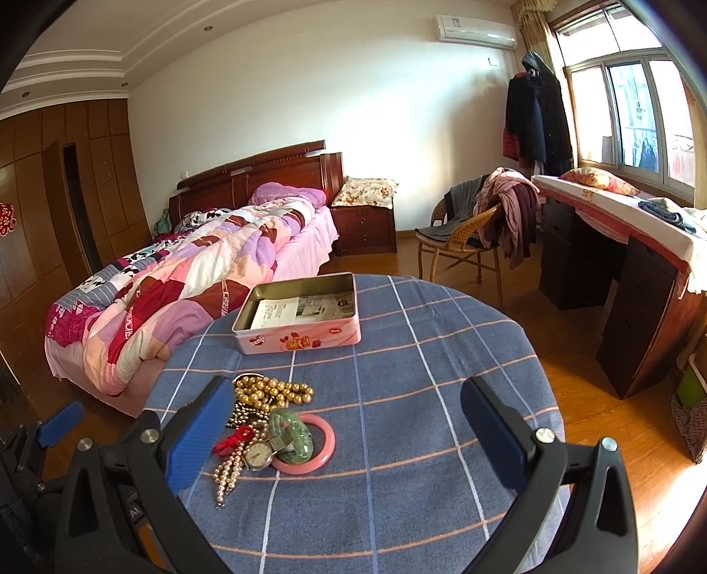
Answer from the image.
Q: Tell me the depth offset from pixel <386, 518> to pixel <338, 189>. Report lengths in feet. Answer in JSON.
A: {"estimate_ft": 6.7}
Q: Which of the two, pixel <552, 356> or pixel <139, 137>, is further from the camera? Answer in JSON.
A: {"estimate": "pixel <139, 137>"}
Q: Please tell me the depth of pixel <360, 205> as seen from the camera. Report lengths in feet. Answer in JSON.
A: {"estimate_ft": 7.0}
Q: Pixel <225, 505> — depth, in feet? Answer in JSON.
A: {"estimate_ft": 0.6}
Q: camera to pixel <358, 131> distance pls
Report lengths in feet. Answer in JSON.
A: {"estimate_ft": 7.1}
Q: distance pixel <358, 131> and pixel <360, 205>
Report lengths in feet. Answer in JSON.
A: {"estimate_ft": 2.5}
